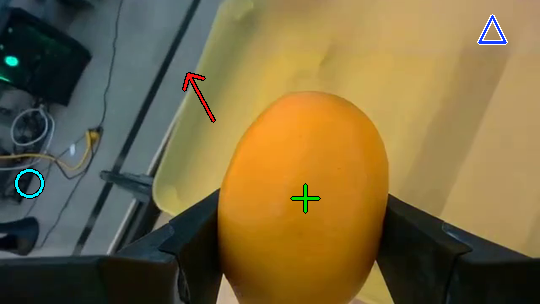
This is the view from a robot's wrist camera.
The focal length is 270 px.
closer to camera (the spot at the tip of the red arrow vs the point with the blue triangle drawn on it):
The point with the blue triangle drawn on it
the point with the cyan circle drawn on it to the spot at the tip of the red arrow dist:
1593 millimeters
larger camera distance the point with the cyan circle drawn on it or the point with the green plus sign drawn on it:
The point with the cyan circle drawn on it
